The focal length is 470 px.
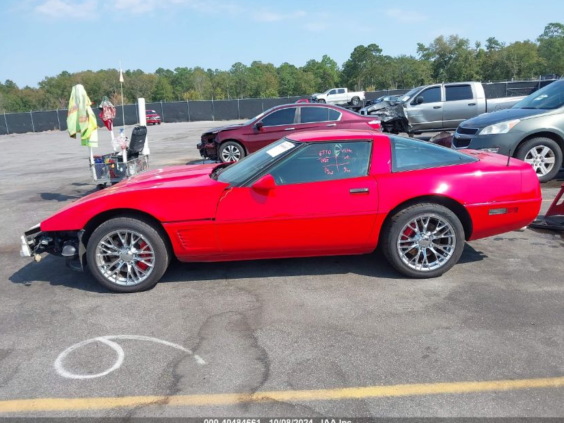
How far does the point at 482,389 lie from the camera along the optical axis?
9.49ft

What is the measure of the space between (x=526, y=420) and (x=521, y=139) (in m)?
6.73

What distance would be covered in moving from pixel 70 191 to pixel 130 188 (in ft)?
19.5

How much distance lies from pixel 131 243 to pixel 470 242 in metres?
3.90

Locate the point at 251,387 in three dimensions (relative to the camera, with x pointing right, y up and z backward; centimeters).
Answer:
(-20, -112, -299)

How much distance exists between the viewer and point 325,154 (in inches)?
182

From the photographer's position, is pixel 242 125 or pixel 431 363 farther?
pixel 242 125

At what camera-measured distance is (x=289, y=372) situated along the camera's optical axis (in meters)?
3.13

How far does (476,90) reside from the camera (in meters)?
14.4

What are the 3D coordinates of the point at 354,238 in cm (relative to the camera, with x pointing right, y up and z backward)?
(70, -26, -452)

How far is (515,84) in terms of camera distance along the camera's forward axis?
29242mm

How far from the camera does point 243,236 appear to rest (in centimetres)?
441

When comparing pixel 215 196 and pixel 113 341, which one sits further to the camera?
pixel 215 196

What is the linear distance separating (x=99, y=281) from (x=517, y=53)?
2957 inches

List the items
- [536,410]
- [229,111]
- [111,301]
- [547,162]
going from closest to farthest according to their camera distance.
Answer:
[536,410], [111,301], [547,162], [229,111]

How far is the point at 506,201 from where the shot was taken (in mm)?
4598

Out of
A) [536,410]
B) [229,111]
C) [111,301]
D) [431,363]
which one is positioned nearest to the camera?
[536,410]

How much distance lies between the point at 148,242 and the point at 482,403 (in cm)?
308

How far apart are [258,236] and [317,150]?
3.43ft

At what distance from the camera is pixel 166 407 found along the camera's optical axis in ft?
9.24

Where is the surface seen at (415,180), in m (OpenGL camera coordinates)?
(1.28, 0.30, -4.50)

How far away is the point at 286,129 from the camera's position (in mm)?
11154

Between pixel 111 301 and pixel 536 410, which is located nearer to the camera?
pixel 536 410
